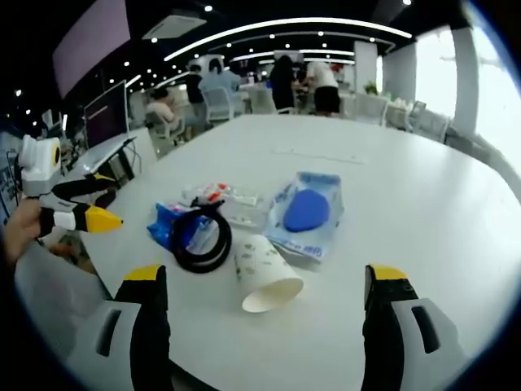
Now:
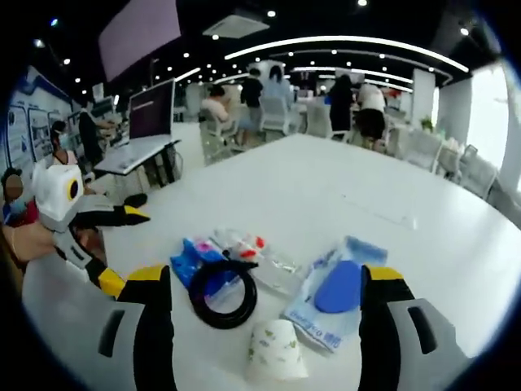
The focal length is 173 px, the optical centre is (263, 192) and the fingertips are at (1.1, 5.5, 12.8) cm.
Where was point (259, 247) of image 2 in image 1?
[222, 189]
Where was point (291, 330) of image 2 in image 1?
[269, 243]
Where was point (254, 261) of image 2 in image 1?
[220, 199]
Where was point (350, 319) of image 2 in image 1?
[324, 233]
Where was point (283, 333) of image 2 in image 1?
[262, 243]
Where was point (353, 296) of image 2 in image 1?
[320, 214]
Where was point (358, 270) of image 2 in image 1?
[318, 195]
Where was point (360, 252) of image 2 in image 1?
[314, 181]
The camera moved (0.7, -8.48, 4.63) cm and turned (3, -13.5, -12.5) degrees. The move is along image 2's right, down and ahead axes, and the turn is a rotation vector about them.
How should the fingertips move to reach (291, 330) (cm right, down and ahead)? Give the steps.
In image 1: (269, 243)
Lens distortion: too large to triangulate
Estimated depth ≈ 15.6 cm
Right of the camera ≈ 3.3 cm
Down from the camera ≈ 16.5 cm
From the fingertips = (right, down, depth) − fingertips = (3.3, 16.5, 15.6) − (1.1, 5.5, 12.8) = (2.2, 11.0, 2.8) cm
Would the fingertips close on that exact spot? no
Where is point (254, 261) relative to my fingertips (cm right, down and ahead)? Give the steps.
In image 1: (220, 199)
Lens distortion: too large to triangulate
Estimated depth ≈ 24.3 cm
Right of the camera ≈ -1.4 cm
Down from the camera ≈ 10.4 cm
From the fingertips = (right, down, depth) − fingertips = (-1.4, 10.4, 24.3) − (1.1, 5.5, 12.8) = (-2.5, 4.9, 11.5) cm
Would the fingertips close on that exact spot? no
